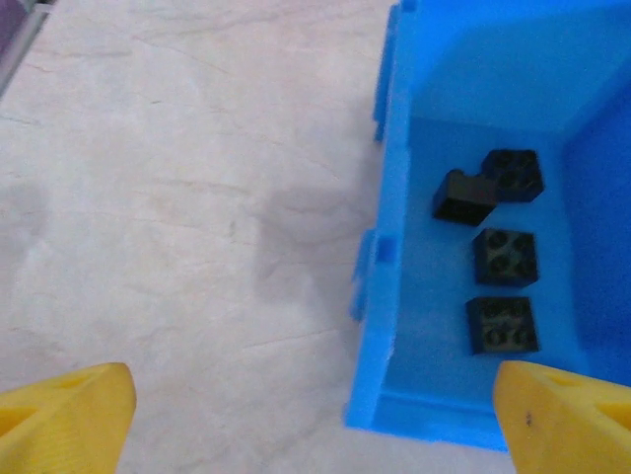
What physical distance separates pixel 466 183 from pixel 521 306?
82 mm

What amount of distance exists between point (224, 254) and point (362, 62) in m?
0.201

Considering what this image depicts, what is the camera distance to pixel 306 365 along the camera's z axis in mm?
238

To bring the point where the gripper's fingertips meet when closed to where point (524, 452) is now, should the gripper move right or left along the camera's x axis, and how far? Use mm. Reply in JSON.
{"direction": "right", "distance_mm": 45}

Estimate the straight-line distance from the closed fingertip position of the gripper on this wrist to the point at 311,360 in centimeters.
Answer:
15.2

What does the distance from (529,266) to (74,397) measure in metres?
0.243

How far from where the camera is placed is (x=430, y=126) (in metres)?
0.298

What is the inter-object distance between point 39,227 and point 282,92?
210 millimetres

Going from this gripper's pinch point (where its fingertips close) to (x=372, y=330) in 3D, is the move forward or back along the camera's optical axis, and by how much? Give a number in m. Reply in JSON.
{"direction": "forward", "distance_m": 0.044}

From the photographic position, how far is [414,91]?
0.924 feet

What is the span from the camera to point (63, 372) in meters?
0.239

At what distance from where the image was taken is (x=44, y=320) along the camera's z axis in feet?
0.826

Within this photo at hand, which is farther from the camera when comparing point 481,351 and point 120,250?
point 120,250

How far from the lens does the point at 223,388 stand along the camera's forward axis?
0.767 feet

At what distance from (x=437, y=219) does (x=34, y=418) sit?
0.249 metres

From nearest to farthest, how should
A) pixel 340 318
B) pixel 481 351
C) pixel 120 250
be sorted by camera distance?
1. pixel 481 351
2. pixel 340 318
3. pixel 120 250

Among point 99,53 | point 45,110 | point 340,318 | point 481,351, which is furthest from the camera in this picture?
point 99,53

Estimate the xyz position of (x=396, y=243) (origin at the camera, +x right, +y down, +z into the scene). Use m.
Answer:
(0.033, 0.002, 0.148)

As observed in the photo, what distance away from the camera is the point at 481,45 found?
253mm

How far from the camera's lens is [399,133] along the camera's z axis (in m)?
0.167

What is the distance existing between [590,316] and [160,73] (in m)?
0.369

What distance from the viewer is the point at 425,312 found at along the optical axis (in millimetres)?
246

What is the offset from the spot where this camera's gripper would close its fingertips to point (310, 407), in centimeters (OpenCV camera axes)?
(-0.1, 6.5, 13.6)

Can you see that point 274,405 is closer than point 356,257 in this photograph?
Yes

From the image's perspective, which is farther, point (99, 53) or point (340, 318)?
point (99, 53)

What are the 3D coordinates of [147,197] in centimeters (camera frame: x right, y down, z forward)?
(-12.0, -3.0, 28.4)

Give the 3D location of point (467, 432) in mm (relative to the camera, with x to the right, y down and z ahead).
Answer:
(71, 87, 173)
